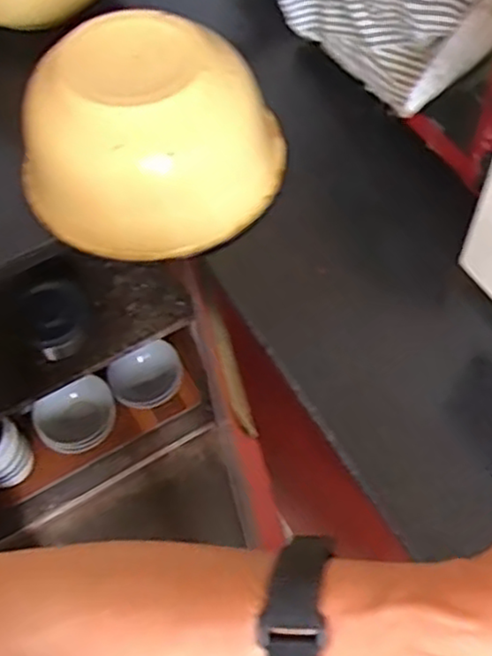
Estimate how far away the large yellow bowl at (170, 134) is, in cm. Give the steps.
Opposite edges: (22, 134), (284, 136)
Physical size ≈ 23.0 cm
Apparent size = √((284 − 22)² + (136 − 134)²) = 262 px
Focal length ≈ 680 px
Depth = focal length × physical size / apparent size = 680 × 23.0 / 262 = 59.7 cm
